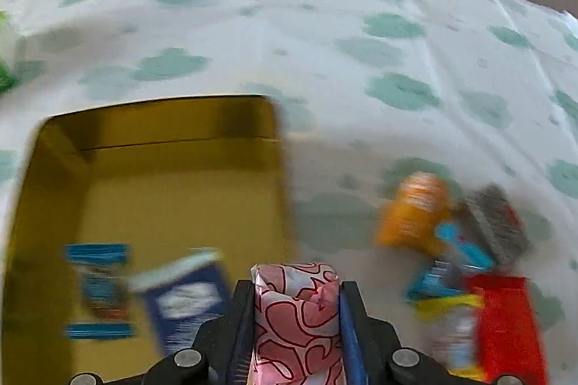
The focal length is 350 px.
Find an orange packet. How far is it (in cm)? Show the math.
Location: (415, 211)
Edges: (408, 249), (426, 172)
Apparent span = sqrt((426 - 408)^2 + (249 - 172)^2) = 79 px
True span ≈ 5.1 cm
Depth = focal length * true span / apparent span = 350 * 5.1 / 79 = 22.6 cm
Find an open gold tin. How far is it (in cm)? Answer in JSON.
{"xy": [163, 180], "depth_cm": 24.0}
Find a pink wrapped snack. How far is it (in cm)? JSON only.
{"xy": [298, 340], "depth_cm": 10.6}
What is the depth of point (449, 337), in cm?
18.6
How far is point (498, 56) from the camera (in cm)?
33.9
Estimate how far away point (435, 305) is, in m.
0.208
